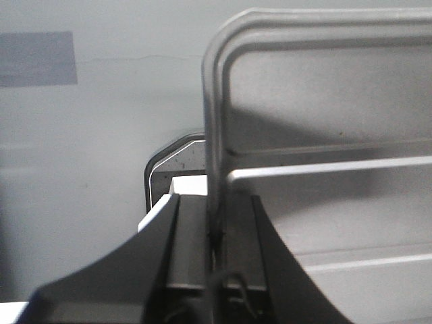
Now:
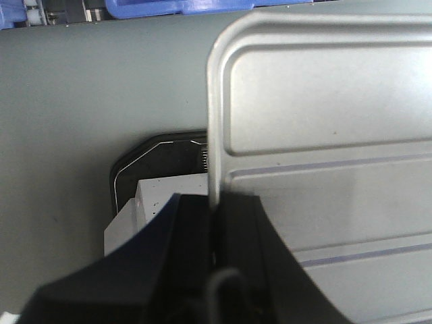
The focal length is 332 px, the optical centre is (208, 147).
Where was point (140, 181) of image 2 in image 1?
[173, 178]
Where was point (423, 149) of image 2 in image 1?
out of view
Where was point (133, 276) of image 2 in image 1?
on the gripper
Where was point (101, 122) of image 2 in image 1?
[138, 119]
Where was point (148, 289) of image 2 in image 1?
on the gripper
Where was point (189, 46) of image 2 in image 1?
hidden
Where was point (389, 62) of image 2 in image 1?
out of view
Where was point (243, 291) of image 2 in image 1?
on the gripper
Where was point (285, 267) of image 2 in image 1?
on the gripper
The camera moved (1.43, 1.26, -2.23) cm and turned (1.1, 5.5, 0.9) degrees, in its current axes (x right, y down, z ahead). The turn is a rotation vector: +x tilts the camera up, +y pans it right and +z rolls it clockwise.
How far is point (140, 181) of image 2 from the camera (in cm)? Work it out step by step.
Same point in image 1: (173, 178)
Lens distortion: small
With the camera's turn undone = (173, 178) rotated by (-1.1, -5.5, -0.9) degrees = (141, 186)
Parallax in y = 186 - 181 = 5 px, too small to triangulate
Depth by eye: about 83.6 cm
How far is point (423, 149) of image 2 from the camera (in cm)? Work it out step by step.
Same point in image 1: out of view, so can't triangulate
Depth by eye: about 15.9 cm
